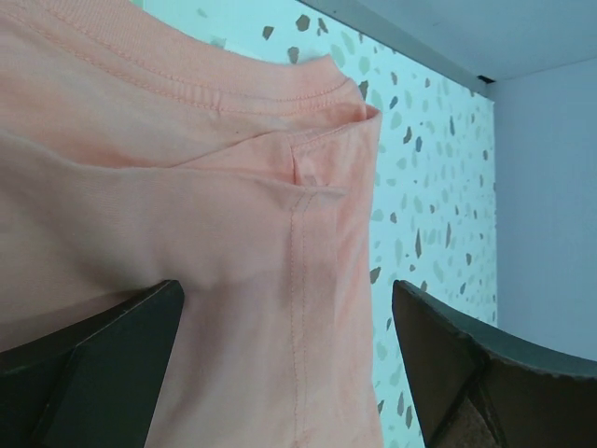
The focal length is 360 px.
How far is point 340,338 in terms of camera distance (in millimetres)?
226

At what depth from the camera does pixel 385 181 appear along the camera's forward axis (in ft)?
0.89

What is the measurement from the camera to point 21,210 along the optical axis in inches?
4.12

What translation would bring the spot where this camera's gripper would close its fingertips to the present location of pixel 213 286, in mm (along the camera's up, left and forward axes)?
(-1, 30, 5)

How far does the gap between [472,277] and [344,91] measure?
0.989 ft

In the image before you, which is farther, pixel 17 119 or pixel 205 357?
pixel 205 357

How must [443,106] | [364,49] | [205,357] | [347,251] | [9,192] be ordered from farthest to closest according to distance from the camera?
[443,106] → [364,49] → [347,251] → [205,357] → [9,192]

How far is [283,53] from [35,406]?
0.18 meters

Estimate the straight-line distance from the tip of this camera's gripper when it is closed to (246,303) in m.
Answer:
0.03

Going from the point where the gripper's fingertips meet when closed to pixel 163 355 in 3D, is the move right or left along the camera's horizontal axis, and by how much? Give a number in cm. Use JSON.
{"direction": "left", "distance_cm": 4.2}

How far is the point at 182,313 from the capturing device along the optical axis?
14.7cm

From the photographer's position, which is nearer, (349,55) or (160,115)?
(160,115)

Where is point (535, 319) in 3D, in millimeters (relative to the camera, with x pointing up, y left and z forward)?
(-139, -347, 540)

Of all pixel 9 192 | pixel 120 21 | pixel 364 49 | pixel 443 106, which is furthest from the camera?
pixel 443 106

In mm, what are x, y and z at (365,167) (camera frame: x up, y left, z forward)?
(38, -39, 234)

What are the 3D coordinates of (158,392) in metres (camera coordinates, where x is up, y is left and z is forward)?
(-0.057, 0.050, 0.124)

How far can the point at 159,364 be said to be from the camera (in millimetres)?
124

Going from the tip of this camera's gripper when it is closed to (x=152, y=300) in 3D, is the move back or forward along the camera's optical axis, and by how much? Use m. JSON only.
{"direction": "back", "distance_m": 0.028}

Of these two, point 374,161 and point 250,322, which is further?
point 374,161

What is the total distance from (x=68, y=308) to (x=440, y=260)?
12.44 inches

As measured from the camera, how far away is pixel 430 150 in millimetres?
330

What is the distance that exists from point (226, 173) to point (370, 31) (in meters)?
0.17

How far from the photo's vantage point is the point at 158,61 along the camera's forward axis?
0.446 ft

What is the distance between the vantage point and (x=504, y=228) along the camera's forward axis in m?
0.55

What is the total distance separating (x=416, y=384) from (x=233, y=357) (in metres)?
0.08

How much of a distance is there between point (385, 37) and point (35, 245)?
10.31 inches

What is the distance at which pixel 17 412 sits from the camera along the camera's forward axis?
0.06 m
